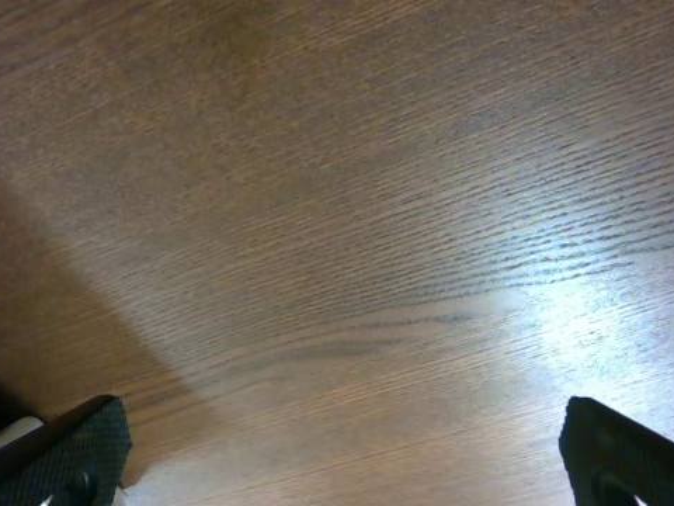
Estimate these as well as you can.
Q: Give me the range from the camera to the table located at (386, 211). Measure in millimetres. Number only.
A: 192
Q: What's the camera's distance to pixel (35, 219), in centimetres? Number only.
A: 19.3
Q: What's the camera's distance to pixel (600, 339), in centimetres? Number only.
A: 22.5
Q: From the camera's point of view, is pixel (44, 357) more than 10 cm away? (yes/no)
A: Yes
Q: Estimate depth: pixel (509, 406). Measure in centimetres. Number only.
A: 24.5
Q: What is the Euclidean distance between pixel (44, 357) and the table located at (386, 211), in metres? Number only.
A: 0.185
